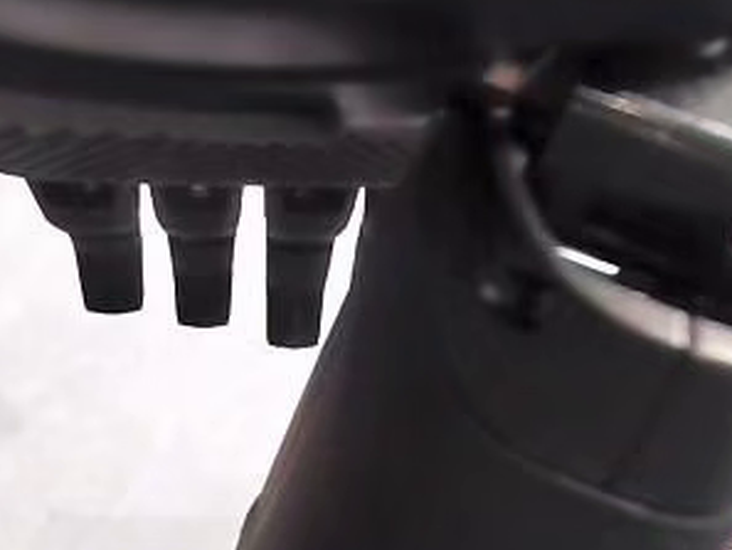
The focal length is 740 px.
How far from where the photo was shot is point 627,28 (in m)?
0.055

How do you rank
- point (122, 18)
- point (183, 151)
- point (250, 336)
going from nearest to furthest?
1. point (122, 18)
2. point (183, 151)
3. point (250, 336)

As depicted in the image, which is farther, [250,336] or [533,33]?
[250,336]

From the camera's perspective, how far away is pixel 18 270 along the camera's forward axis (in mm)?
444

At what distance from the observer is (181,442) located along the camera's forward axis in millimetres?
455

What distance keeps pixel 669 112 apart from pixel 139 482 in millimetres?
460

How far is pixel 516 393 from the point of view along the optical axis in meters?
0.056

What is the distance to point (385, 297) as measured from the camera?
6.1 cm

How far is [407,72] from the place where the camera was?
0.056m

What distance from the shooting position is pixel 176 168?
7.7 centimetres

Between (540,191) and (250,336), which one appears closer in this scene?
(540,191)

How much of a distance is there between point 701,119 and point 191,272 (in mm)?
112

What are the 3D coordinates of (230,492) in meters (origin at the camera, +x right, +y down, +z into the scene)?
(-0.086, 0.137, 0.459)

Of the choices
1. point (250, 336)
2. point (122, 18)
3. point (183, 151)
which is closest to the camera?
point (122, 18)

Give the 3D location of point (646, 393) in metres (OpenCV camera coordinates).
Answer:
(0.019, 0.008, 0.053)

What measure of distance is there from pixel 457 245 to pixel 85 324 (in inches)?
17.01

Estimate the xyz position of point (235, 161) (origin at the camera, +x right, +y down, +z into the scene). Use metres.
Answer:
(-0.014, -0.012, 0.077)

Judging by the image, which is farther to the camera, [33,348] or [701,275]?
[33,348]

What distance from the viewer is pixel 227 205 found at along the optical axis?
135 millimetres

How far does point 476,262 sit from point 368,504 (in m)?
0.022

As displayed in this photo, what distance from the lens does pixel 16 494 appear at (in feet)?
1.518

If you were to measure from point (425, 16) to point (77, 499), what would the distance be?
480 mm
